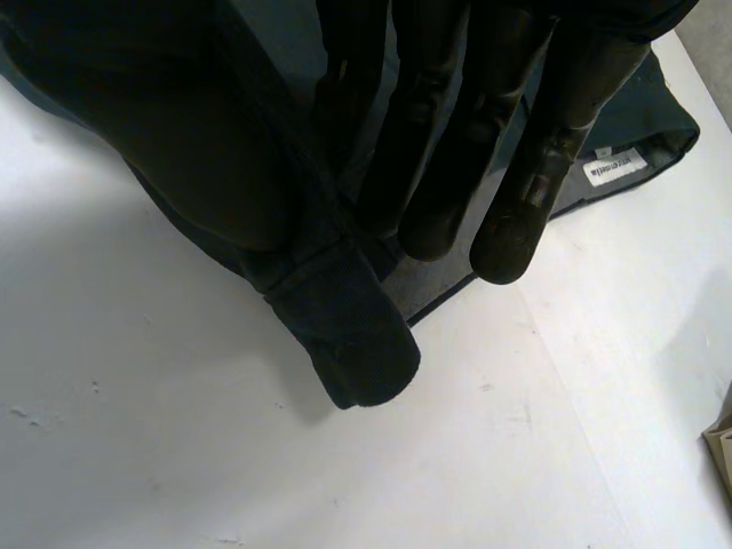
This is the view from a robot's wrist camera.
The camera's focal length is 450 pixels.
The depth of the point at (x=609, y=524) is 0.208 m.
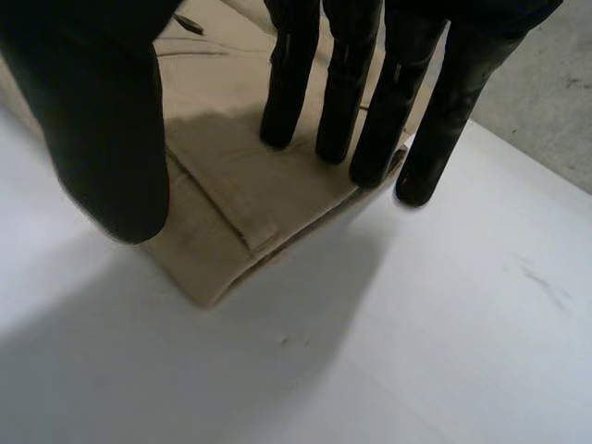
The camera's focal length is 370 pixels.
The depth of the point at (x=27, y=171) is 0.130 m.
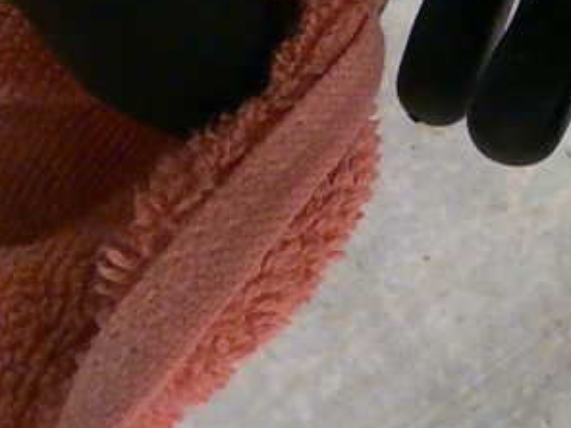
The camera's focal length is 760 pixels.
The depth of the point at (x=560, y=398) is 0.616 m.
